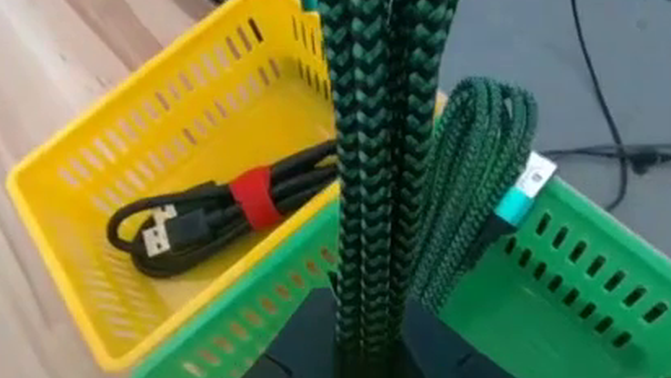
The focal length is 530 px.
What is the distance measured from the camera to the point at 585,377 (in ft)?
0.625

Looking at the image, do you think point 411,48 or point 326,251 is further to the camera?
point 326,251

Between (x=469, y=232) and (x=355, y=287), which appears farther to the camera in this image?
(x=469, y=232)

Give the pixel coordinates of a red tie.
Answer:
[254, 197]

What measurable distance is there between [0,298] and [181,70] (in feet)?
0.498

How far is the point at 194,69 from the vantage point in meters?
0.246

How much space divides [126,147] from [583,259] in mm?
198

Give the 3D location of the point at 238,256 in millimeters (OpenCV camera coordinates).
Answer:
(-44, 31, 238)

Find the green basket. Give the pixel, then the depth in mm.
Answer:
(598,307), 185 mm

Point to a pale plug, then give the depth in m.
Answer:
(525, 193), 0.170 m

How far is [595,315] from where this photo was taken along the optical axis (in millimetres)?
189

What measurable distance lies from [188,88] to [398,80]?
7.97 inches

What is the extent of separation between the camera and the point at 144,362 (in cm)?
16.9

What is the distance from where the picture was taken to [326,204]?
184 mm

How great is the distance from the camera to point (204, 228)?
0.227 metres

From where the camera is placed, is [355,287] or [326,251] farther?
[326,251]

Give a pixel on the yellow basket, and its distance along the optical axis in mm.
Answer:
(175, 168), 266 mm

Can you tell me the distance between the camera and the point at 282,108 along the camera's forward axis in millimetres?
274

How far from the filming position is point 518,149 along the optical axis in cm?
17.2

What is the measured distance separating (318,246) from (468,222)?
0.052m

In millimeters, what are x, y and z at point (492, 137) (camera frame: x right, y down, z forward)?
(50, -16, 172)
